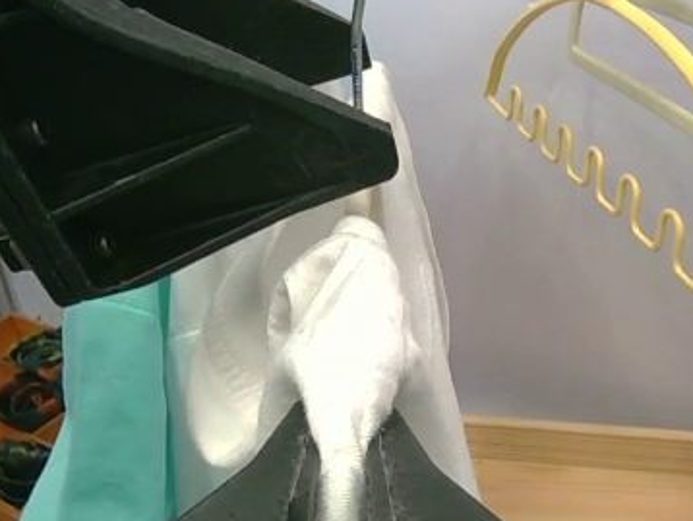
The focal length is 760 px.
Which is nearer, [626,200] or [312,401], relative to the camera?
[312,401]

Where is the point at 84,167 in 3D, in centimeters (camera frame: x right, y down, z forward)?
(-5.8, -2.0, 17.2)

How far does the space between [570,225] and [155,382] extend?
0.50m

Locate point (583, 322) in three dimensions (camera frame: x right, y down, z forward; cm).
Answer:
(24.9, 6.5, 79.1)

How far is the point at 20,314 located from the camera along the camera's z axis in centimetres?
112.7

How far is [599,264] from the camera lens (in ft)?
2.49

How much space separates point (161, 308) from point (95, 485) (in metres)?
0.09

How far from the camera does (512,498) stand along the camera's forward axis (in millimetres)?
753

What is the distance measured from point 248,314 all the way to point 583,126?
22.25 inches

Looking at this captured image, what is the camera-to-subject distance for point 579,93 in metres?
0.70

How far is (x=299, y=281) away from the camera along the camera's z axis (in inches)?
6.44

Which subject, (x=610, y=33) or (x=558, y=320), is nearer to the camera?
(x=610, y=33)

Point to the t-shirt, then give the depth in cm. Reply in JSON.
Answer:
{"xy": [349, 339], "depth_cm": 13.6}

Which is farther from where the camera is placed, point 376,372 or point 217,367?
point 217,367

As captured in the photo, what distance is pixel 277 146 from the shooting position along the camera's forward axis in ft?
0.58

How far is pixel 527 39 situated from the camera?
69.6cm

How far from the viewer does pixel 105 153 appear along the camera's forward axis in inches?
6.75

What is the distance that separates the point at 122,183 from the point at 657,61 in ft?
1.98
